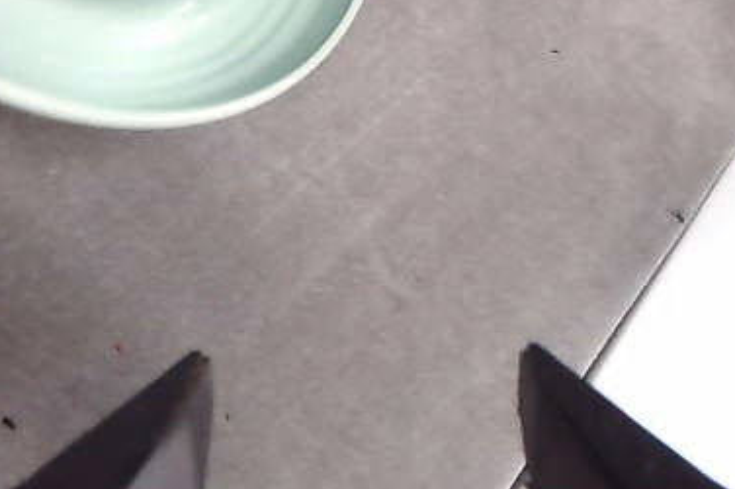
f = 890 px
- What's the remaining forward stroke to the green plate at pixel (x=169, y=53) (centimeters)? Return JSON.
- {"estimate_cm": 22.9}
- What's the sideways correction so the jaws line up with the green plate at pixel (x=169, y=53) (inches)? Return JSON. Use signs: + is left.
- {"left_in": 3.1}
